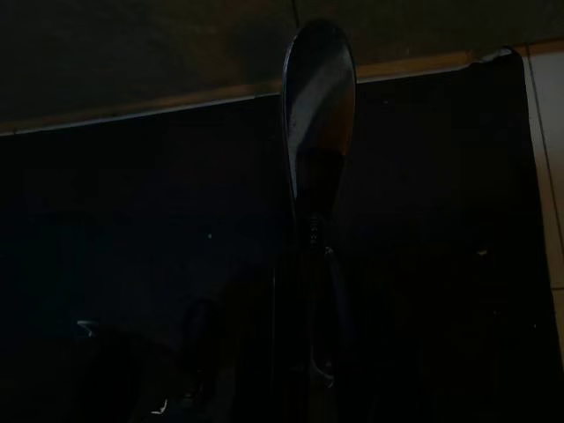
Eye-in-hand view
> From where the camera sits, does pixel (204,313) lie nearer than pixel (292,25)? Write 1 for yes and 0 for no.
0
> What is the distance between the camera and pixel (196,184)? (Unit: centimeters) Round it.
70
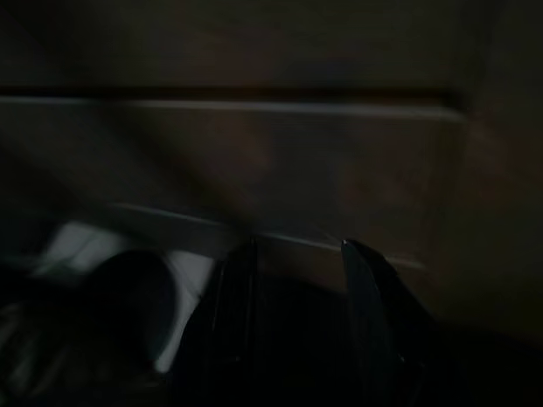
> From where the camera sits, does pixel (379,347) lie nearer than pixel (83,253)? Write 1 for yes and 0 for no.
1
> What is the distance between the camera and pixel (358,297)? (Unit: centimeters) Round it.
9
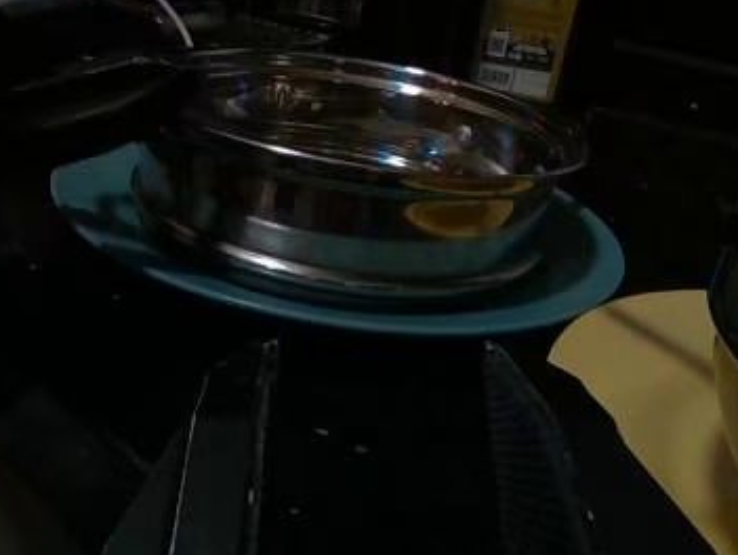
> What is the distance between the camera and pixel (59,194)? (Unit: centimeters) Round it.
28
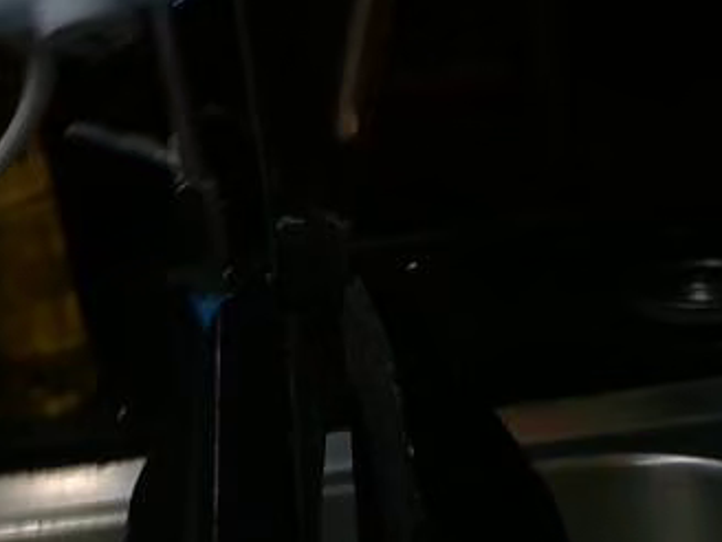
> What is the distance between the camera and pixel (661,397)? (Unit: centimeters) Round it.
42
